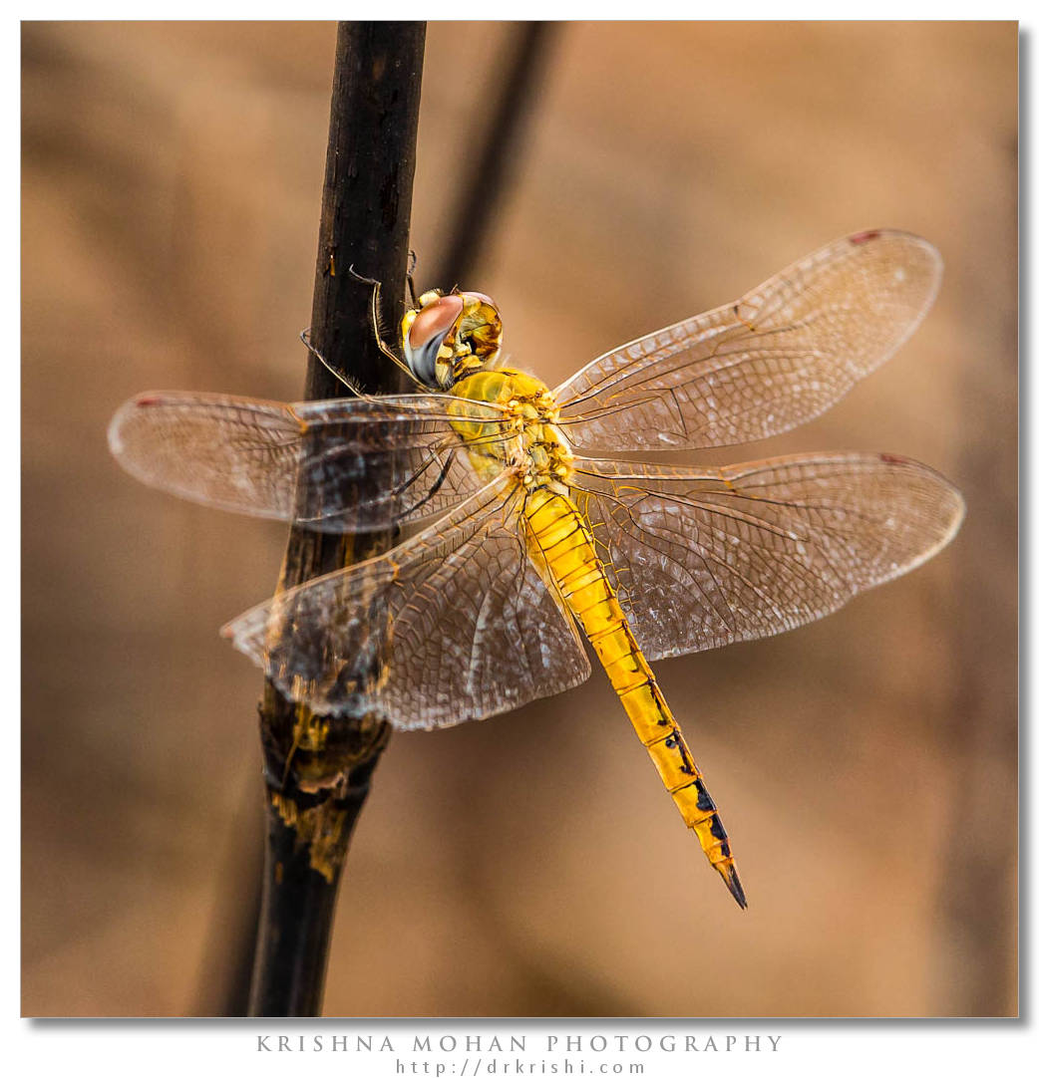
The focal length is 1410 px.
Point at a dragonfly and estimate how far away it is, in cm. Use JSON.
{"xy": [568, 501], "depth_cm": 12.1}
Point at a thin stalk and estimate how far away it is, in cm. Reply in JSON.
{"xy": [347, 340], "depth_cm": 10.4}
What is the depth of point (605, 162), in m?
0.173
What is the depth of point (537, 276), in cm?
17.5
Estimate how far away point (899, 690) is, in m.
0.176
